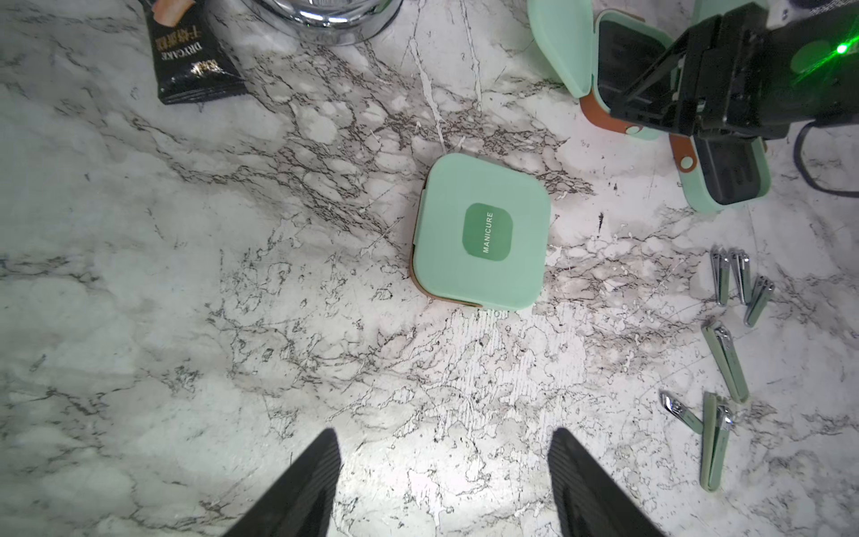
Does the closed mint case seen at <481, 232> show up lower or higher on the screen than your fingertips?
In the photo, the closed mint case seen at <481, 232> appears higher than the fingertips.
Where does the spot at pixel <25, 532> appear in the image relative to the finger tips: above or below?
The spot at pixel <25, 532> appears below the finger tips in the image.
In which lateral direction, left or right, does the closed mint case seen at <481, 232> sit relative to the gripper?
I'd say right.
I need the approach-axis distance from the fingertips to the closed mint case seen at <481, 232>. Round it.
Around 0.15 m forward.
